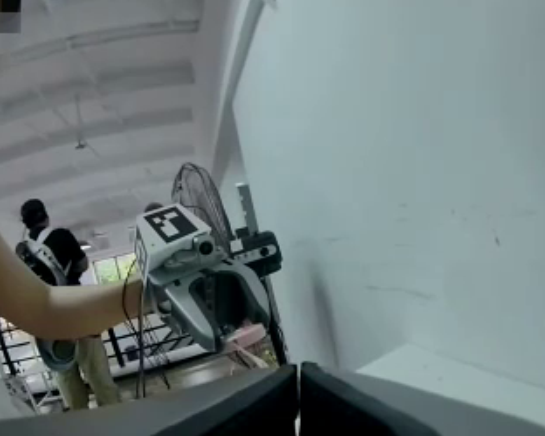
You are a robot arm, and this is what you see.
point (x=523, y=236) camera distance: 28.4 centimetres.
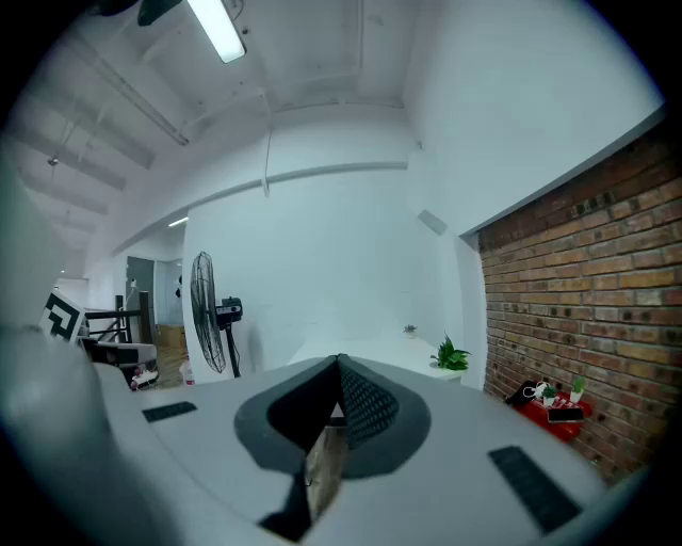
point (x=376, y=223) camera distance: 112.3 centimetres.
